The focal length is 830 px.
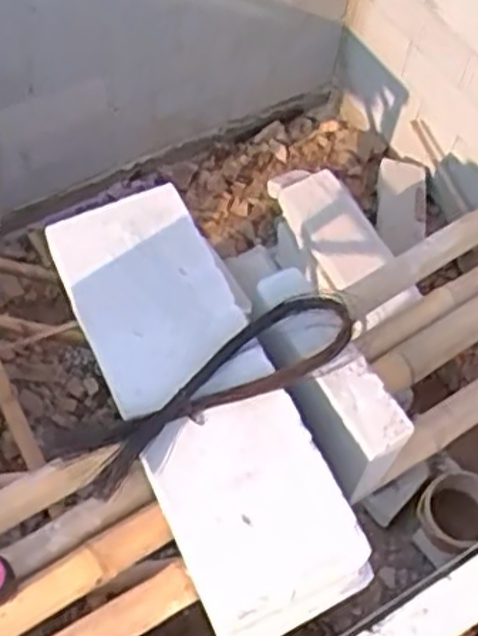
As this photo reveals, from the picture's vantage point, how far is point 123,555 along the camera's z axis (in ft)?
4.069

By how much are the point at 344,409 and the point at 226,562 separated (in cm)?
25.7

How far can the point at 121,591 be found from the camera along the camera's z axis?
122.2 cm

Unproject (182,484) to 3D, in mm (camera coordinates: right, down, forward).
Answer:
(-71, 210, 1059)

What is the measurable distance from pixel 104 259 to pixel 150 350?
180mm

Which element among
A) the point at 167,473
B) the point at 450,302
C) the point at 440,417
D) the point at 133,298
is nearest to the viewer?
the point at 167,473

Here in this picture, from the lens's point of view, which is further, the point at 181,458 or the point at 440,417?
the point at 440,417

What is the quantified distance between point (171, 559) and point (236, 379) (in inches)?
12.29

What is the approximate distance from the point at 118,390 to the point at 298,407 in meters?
0.242

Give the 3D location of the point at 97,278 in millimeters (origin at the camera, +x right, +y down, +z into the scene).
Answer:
(-207, -58, 1219)

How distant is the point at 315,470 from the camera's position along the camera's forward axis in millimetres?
1073

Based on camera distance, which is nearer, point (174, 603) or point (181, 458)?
point (181, 458)

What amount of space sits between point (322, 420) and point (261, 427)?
0.273ft

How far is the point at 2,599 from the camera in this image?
1.182m

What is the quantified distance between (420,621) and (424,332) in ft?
1.572

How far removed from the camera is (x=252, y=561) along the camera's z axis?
3.336ft

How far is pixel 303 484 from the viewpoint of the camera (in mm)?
1062

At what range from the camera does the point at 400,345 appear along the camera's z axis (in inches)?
55.94

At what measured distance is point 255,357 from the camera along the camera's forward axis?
3.746ft

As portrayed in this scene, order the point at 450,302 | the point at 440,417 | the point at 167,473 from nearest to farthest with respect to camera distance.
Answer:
1. the point at 167,473
2. the point at 440,417
3. the point at 450,302

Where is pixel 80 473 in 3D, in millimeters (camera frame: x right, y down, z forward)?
(-222, 217, 1169)

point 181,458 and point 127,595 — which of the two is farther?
point 127,595

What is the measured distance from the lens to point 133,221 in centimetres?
125.3
